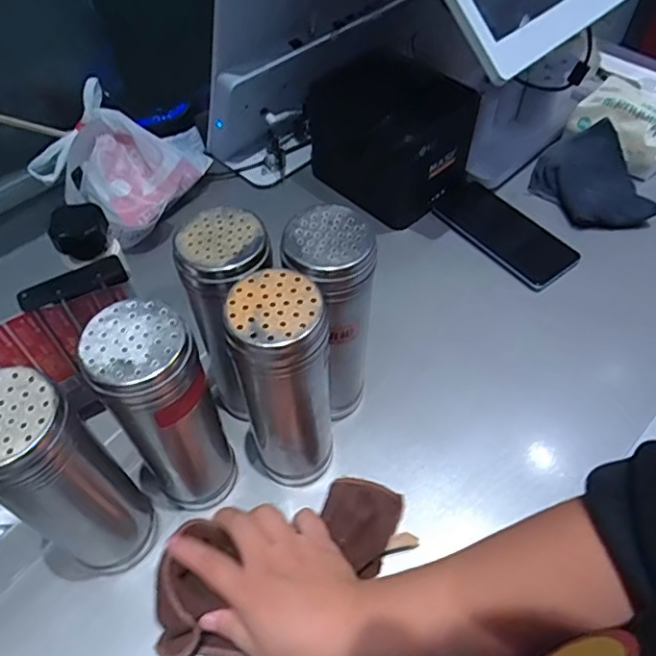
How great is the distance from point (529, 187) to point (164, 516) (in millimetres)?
549

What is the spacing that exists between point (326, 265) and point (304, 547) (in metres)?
0.196

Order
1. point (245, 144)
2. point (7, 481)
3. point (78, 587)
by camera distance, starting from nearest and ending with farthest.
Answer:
point (7, 481) → point (78, 587) → point (245, 144)

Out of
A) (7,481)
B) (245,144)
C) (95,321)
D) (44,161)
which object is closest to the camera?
(7,481)

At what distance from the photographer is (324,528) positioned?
0.416 metres

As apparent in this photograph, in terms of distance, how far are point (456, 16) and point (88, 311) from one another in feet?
1.316

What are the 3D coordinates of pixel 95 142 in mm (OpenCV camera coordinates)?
(-256, -204, 614)

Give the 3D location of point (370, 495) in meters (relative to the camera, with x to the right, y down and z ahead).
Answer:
(0.035, 0.136, 0.454)

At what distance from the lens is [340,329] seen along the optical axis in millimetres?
398

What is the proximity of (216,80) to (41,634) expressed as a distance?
0.542m

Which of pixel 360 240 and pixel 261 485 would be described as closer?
pixel 360 240

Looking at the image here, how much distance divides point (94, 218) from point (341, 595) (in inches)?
12.82

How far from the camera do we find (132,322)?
321 mm

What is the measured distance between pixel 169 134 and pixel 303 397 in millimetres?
426

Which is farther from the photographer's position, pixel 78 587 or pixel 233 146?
pixel 233 146

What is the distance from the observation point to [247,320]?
0.322 meters

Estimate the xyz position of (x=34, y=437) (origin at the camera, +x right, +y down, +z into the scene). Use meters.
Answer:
(-0.148, 0.055, 0.281)

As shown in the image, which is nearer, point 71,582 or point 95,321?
point 95,321

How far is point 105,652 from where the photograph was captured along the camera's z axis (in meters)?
0.403

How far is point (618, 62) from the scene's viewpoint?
2.638ft

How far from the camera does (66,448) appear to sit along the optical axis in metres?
0.318

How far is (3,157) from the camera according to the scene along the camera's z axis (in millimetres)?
697

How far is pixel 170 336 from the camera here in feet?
1.034
